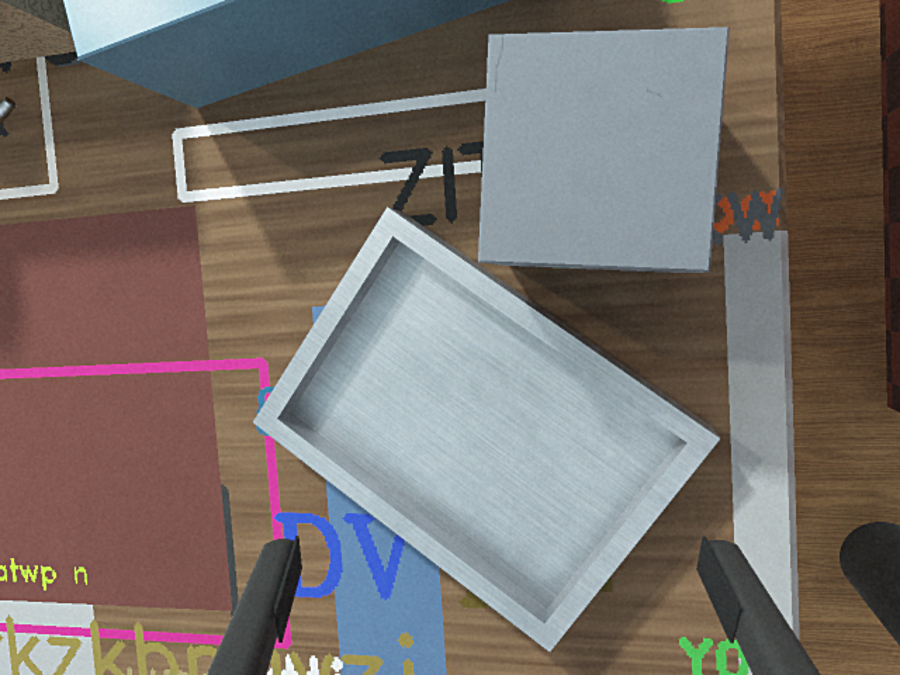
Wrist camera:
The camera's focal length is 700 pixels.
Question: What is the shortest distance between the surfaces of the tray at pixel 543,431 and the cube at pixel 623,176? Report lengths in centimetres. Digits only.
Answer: 0.4

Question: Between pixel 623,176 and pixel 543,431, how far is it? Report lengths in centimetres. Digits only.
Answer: 6.9

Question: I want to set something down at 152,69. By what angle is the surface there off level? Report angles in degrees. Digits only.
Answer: 90

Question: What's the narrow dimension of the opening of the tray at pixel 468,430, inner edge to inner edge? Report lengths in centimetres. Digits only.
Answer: 5.6

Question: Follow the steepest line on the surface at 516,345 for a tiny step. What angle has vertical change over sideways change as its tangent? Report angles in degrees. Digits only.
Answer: 0

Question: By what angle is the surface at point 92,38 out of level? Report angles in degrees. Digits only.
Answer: 0

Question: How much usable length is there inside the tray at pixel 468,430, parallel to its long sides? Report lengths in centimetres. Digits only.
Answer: 8.3

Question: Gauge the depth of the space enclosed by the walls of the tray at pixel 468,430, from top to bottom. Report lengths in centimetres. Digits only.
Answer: 0.8

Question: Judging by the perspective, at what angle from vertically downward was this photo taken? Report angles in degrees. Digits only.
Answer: 14

